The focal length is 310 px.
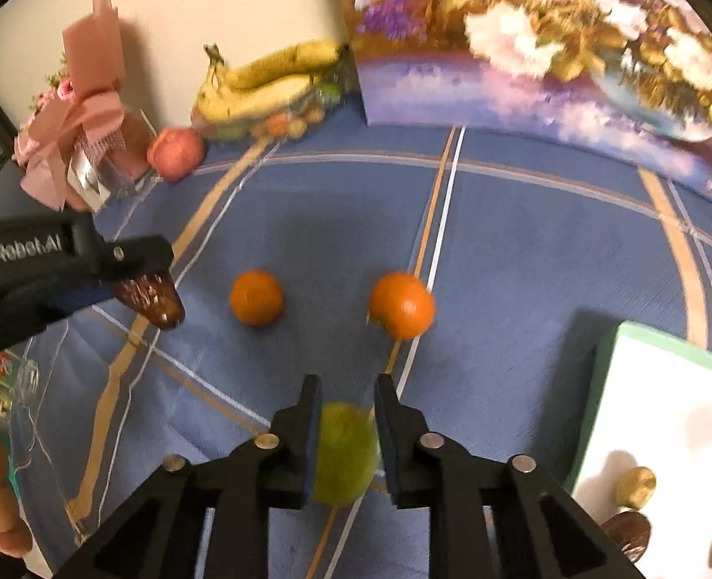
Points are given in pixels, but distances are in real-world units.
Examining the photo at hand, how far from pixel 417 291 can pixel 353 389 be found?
0.206 feet

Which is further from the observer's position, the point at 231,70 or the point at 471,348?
the point at 231,70

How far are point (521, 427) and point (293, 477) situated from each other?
0.119m

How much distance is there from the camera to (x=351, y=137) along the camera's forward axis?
286 mm

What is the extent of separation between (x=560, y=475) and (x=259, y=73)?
1.465 feet

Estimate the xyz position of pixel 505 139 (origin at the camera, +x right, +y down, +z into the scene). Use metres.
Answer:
(0.139, -0.141, 0.235)

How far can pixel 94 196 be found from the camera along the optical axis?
43.2 cm

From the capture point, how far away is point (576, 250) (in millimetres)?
161

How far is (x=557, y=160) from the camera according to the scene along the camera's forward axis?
0.680 feet

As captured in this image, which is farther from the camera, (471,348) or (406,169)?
(406,169)

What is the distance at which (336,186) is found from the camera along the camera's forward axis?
0.805ft

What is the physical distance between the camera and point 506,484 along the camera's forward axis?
59mm

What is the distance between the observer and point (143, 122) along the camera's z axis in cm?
35.7

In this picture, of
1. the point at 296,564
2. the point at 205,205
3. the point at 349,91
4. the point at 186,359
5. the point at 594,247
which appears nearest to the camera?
the point at 296,564

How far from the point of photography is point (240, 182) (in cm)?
29.2

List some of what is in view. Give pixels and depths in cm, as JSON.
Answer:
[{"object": "green fruit", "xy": [344, 461], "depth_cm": 10.3}]

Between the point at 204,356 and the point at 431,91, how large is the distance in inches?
11.82

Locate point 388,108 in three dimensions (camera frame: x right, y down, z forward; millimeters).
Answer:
(34, -184, 271)
